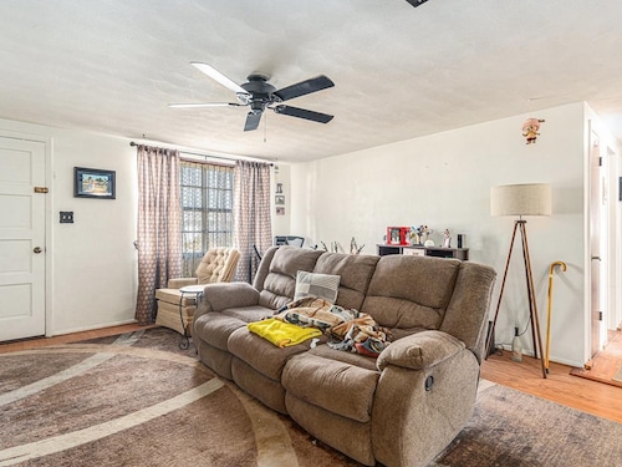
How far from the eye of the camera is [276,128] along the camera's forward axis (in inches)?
167

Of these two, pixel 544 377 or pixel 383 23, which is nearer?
pixel 383 23

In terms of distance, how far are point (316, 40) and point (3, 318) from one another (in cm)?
430

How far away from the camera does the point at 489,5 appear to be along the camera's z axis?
1.88 metres

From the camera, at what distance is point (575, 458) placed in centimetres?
198

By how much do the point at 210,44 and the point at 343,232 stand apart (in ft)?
12.2

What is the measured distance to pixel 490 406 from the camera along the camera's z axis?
2.56m

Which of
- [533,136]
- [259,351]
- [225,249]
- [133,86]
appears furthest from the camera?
[225,249]

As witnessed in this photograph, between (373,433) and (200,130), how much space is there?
3642mm

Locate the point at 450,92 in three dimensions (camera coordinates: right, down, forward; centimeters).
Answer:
(116, -117, 308)

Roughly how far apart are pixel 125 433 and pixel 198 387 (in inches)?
26.6

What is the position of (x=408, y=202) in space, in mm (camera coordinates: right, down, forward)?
(1245, -395, 4713)

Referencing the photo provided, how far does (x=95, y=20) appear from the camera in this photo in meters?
2.04

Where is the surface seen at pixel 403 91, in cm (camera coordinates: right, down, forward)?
(77, -117, 307)

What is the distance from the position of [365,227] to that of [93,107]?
11.6 ft

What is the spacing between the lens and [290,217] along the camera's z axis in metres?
6.47

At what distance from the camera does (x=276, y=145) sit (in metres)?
5.06

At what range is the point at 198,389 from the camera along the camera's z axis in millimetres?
2822

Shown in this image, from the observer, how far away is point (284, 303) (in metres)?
3.27

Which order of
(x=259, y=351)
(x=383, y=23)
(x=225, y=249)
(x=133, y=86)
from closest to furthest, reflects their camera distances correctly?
(x=383, y=23) < (x=259, y=351) < (x=133, y=86) < (x=225, y=249)

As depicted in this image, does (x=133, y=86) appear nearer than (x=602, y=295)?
Yes

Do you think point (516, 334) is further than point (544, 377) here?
Yes

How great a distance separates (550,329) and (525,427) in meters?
1.52
